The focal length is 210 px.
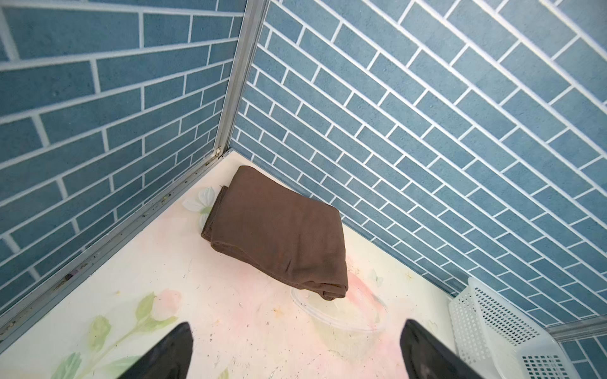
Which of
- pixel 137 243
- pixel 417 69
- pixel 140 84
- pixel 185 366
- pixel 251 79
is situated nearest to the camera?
pixel 185 366

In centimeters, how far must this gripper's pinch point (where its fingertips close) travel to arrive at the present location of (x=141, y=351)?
32.1

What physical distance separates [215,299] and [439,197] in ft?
1.887

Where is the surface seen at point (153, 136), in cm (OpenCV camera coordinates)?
(-25.2, -11.2, 37.4)

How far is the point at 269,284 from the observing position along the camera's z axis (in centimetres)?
43.9

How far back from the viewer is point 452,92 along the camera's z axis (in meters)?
0.424

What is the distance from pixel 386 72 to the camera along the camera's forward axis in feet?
1.429

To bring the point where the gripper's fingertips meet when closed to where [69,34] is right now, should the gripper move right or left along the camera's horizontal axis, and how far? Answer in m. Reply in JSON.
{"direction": "left", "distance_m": 0.204}

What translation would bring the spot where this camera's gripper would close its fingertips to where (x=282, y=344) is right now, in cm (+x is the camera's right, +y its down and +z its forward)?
(-2.4, 18.4, 28.9)

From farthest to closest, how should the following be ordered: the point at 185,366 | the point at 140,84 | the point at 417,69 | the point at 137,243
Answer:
the point at 417,69, the point at 137,243, the point at 140,84, the point at 185,366

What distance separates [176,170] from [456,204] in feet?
2.349

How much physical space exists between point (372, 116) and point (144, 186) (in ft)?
1.680

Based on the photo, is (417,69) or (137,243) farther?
(417,69)

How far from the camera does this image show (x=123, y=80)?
264 millimetres

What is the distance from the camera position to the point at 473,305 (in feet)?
1.896

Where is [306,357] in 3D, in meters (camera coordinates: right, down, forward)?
(0.020, 0.262, 0.391)

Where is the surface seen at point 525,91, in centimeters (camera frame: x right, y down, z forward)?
(42.3, -19.6, 39.3)

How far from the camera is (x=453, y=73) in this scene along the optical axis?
0.407 metres

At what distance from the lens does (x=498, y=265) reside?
628 mm

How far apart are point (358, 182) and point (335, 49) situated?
0.307 meters

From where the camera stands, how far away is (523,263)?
0.599 meters

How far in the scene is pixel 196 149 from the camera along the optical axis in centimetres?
55.4

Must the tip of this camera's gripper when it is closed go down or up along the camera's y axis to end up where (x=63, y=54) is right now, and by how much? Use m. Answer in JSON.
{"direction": "up", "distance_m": 0.181}

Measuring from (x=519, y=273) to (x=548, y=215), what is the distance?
0.207 metres

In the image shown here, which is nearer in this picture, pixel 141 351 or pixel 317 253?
pixel 141 351

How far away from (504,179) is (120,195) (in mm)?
802

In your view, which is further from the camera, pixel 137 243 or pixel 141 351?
pixel 137 243
